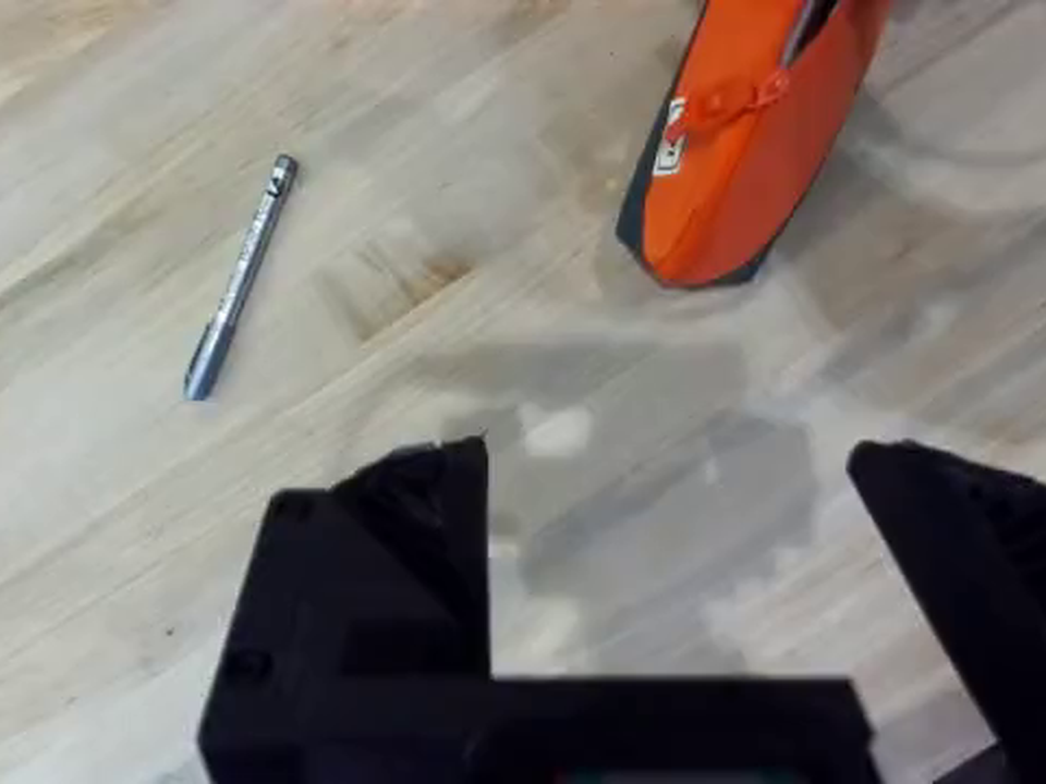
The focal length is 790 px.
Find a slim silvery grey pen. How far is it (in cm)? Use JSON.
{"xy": [242, 277], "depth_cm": 43.7}
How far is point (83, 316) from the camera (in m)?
0.445
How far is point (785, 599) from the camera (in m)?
0.420
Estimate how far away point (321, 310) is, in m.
0.437
